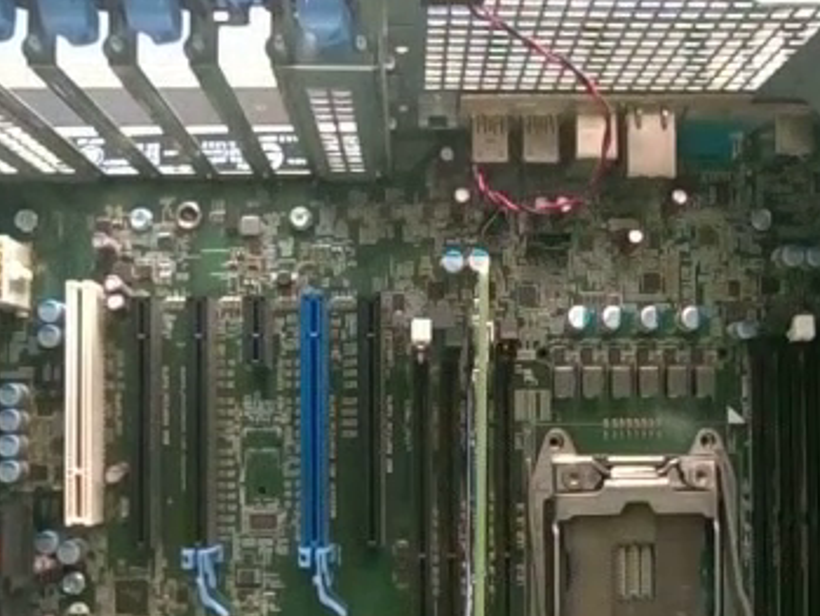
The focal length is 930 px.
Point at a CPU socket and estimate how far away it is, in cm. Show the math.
Position in the image: (633, 607)
Edge pixels: (532, 572), (731, 572)
Size in pixels = 731 - 532 = 199 px
True size: about 7.3 cm
Distance from the camera = focal length * true size / size in pixels = 930 * 7.3 / 199 = 34.1 cm
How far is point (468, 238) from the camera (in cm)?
34.0
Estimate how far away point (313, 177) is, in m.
0.336
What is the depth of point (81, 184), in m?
0.338
